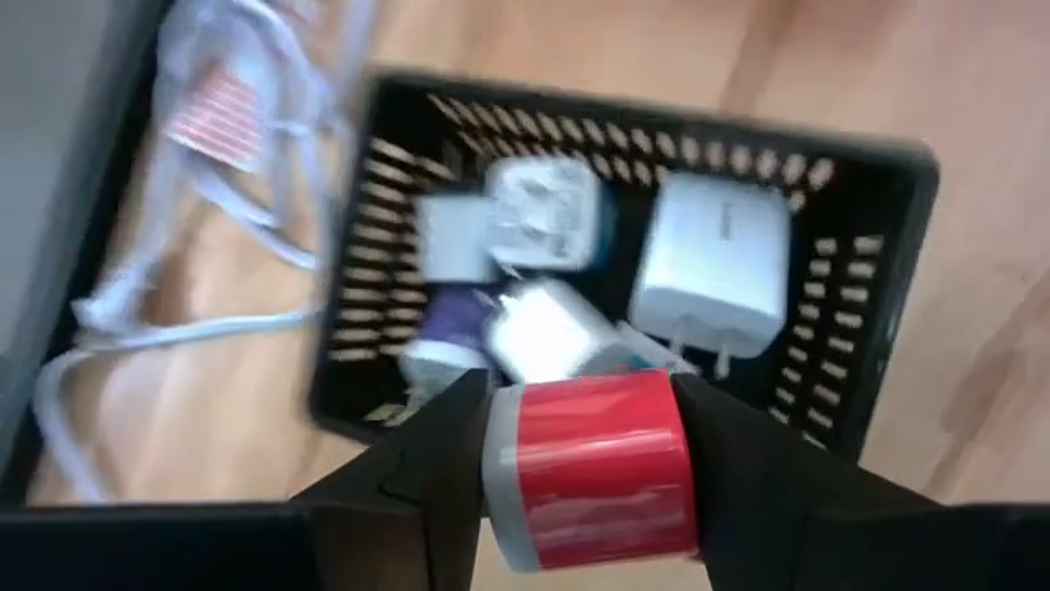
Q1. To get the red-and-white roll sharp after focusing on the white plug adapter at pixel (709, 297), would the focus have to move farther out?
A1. no

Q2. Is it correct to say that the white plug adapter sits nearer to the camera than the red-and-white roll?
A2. no

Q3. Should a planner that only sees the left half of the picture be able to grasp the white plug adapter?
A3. no

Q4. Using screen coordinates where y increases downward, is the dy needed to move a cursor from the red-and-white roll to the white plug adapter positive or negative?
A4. negative

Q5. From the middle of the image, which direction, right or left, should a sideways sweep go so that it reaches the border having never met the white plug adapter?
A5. left

